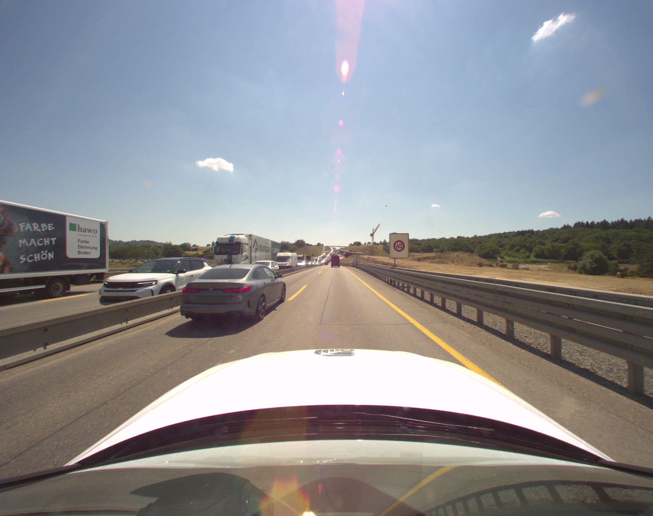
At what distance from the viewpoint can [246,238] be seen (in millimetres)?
23253

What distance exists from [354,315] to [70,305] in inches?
388

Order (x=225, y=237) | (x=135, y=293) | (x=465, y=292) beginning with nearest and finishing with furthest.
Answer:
(x=465, y=292)
(x=135, y=293)
(x=225, y=237)

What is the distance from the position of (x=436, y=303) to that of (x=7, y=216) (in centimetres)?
1513

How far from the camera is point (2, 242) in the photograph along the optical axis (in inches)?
324

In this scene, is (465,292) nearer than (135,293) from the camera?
Yes

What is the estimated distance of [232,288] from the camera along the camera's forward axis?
483 centimetres

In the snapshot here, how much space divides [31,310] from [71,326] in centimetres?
596

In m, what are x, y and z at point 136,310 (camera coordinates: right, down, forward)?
(-4.60, 1.25, 5.77)

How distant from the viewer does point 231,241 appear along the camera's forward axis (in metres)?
21.9

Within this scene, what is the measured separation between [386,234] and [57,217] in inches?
626

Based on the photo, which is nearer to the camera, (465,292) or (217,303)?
(217,303)

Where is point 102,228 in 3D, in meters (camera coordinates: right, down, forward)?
(-11.69, -1.40, 12.50)

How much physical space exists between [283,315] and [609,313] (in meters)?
6.10

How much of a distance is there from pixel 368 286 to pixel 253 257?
15.1 meters

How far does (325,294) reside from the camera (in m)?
10.4

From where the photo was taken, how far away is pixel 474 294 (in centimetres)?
577

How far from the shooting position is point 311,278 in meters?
20.2

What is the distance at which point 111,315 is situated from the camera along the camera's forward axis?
5101 millimetres

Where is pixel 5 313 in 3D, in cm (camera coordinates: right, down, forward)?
(-982, 169, 737)

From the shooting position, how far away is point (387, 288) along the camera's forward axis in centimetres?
1288

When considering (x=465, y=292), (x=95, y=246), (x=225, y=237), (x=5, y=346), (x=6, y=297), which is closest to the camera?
(x=5, y=346)

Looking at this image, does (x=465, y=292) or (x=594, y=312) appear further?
(x=465, y=292)
